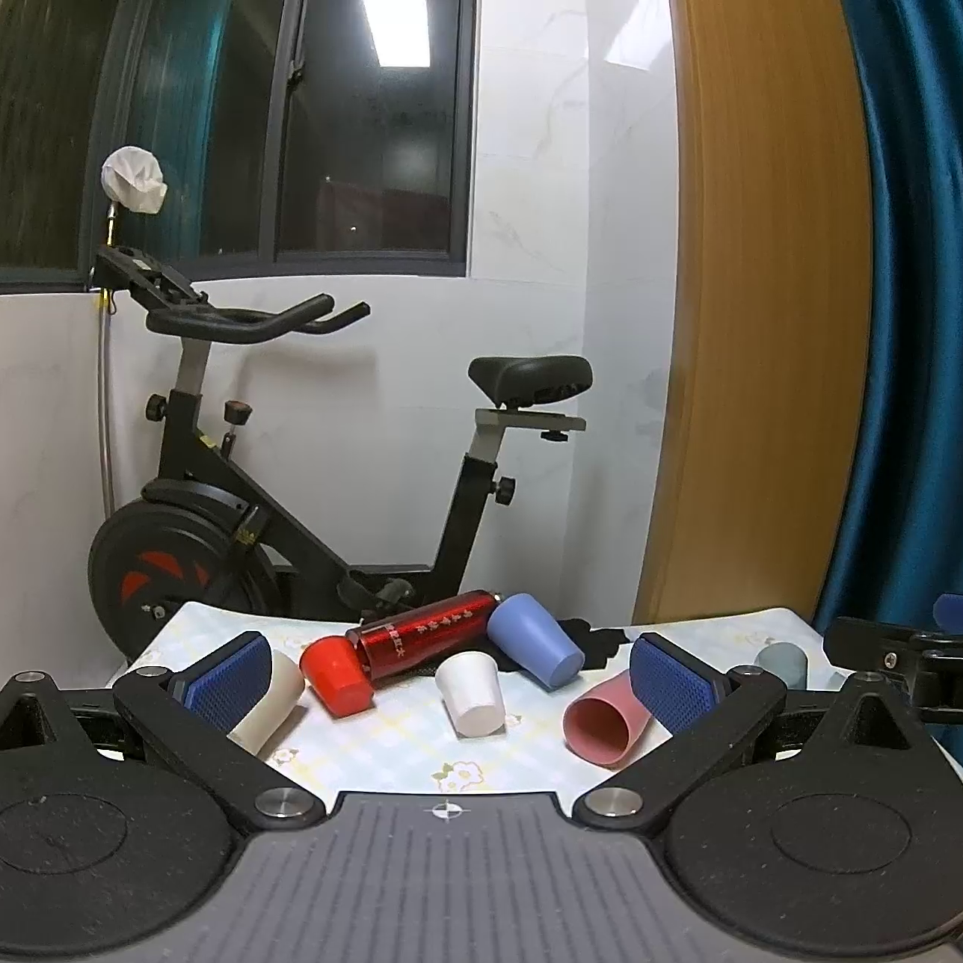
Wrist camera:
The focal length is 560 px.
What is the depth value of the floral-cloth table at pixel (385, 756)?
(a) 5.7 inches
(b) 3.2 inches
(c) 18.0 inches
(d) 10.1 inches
c

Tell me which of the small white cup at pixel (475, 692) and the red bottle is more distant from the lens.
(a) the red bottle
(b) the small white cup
a

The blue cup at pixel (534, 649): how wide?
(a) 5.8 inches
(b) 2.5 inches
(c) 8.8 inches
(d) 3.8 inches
b

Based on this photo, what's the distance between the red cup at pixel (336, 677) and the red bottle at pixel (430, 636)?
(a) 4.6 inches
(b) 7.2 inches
a

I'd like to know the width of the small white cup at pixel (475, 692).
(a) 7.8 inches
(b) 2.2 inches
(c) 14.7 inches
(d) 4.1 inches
b

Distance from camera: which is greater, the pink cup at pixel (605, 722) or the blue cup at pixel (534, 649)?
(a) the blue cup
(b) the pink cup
a

